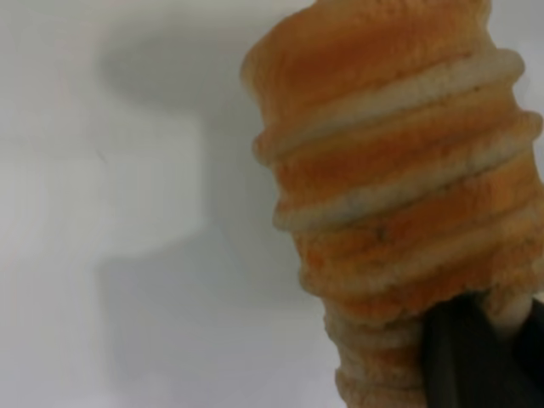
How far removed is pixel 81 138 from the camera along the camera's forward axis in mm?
191

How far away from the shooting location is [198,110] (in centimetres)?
19.4

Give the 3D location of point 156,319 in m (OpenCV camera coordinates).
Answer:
(-0.048, 0.043, 0.207)

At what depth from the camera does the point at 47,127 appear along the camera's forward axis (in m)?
0.189

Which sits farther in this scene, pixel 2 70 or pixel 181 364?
pixel 181 364

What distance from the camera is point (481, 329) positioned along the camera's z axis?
4.14 inches

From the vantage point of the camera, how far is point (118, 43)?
0.610 ft

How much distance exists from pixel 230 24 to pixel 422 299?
12.4 cm

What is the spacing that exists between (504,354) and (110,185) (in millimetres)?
148

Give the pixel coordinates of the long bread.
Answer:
(399, 195)

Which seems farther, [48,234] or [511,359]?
[48,234]

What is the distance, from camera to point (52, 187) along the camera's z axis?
193 millimetres

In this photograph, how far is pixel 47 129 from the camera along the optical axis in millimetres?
189

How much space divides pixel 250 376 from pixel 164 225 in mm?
72

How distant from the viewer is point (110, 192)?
0.196 m

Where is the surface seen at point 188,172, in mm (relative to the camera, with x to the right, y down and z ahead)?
(-34, -15, 198)

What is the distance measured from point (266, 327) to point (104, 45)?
0.124 metres

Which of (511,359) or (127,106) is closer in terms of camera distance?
(511,359)
